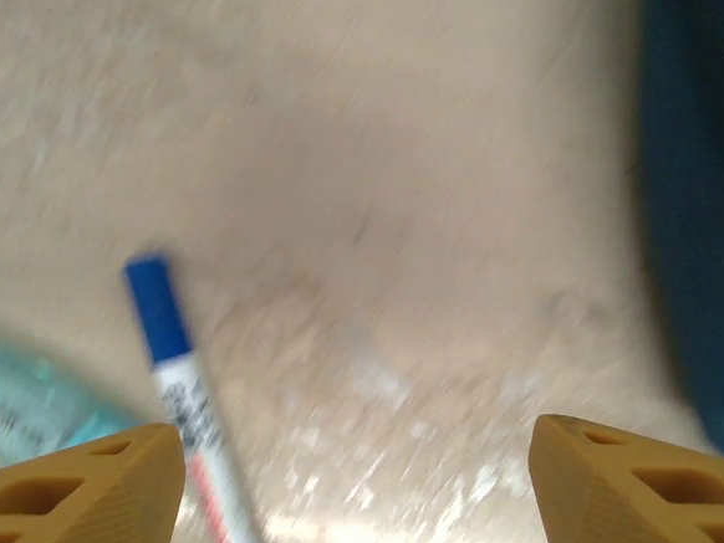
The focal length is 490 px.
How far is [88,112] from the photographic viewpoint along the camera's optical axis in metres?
0.158

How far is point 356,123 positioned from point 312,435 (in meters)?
0.108

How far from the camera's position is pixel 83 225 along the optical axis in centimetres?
15.7

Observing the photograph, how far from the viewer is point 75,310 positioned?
156mm

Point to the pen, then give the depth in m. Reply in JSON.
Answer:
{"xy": [179, 379], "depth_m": 0.149}

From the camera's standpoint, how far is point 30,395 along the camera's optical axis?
143 millimetres

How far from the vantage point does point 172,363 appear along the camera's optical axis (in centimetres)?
14.9

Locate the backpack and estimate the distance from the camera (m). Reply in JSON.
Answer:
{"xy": [702, 218], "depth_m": 0.185}

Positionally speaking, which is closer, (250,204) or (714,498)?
(714,498)

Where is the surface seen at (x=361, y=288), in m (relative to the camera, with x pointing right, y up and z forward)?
(0.000, -0.006, 0.169)

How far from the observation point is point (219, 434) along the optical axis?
16.0 cm

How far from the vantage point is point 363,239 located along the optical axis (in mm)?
169

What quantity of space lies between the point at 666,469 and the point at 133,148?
16.5cm

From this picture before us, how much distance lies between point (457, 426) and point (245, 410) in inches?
2.88

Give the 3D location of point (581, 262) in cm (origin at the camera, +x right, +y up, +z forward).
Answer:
(8.0, 0.3, 17.9)

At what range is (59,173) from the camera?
0.514 feet

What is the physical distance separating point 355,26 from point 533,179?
0.274ft

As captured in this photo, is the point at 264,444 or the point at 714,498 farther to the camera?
the point at 264,444

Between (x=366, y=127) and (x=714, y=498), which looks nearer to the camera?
(x=714, y=498)
